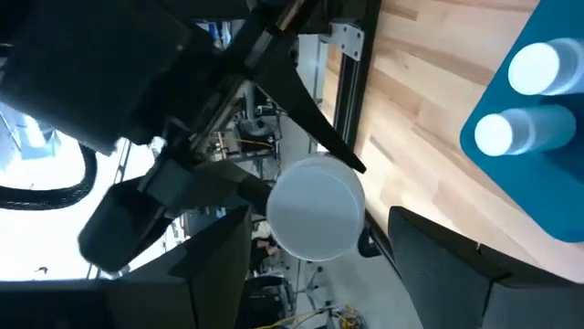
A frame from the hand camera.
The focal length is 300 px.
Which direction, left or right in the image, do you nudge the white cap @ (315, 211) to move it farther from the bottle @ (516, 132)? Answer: Left.
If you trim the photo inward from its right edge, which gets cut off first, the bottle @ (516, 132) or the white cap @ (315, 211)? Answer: The bottle.
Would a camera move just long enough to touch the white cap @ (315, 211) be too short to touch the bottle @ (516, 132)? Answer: Yes.
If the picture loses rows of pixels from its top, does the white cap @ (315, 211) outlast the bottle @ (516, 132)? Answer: Yes.
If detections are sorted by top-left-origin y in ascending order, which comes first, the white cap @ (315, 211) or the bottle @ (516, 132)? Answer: The bottle.
